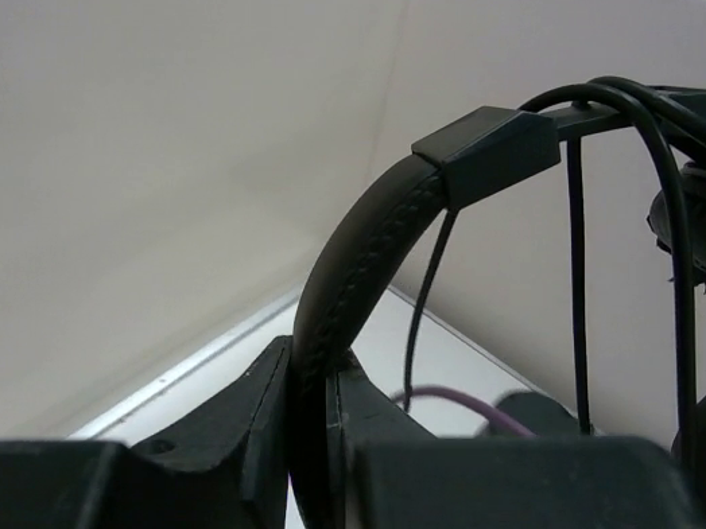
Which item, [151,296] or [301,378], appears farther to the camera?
[151,296]

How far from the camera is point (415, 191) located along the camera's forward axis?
0.10 meters

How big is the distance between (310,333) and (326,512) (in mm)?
39

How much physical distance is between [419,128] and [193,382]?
514 mm

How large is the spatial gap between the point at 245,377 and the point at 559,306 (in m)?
0.77

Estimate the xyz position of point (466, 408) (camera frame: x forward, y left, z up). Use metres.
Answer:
(0.789, -0.172, -0.218)

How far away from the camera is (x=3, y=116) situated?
0.41 meters

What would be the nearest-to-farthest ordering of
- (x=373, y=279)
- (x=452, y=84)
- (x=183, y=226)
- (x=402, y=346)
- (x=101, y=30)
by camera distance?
(x=373, y=279) < (x=101, y=30) < (x=183, y=226) < (x=452, y=84) < (x=402, y=346)

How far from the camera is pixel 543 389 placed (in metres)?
0.88

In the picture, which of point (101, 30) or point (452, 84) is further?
point (452, 84)

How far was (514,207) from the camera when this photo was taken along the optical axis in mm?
785

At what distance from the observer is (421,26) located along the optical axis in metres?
0.76

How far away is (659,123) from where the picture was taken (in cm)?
11.3

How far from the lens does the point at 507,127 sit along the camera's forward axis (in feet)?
0.33

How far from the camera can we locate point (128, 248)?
0.59m

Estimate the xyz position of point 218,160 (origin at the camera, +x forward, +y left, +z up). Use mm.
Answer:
(623, 158, 122)

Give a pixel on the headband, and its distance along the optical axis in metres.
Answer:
(357, 257), 0.104 metres

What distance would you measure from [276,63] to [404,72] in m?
0.26
